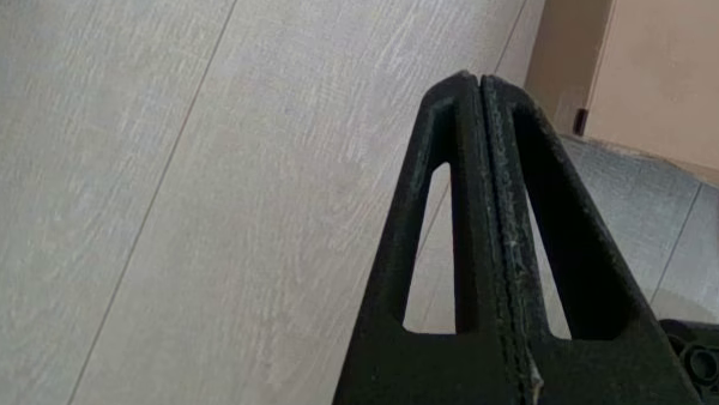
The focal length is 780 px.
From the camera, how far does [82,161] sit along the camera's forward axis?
0.614 m

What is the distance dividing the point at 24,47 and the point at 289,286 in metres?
0.274

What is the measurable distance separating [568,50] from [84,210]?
0.389 meters

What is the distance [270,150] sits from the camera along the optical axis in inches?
24.79

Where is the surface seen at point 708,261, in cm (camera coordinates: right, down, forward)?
(31.4, 5.3, 68.9)

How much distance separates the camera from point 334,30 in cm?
61.8

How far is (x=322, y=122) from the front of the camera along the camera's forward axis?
0.631m

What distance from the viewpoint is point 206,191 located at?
63.0cm

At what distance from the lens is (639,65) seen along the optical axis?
64.4 centimetres

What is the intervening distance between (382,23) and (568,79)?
160 millimetres

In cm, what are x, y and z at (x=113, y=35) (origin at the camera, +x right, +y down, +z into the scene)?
(-18.7, -12.8, 59.8)

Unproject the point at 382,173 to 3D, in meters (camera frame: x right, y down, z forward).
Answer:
(0.020, -0.025, 0.643)

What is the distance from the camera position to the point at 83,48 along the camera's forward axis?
598 millimetres

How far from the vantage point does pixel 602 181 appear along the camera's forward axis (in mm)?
662

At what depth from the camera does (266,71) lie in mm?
618

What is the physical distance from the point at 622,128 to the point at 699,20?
0.379 ft

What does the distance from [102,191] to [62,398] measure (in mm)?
168

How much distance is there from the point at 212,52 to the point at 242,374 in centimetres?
26.2
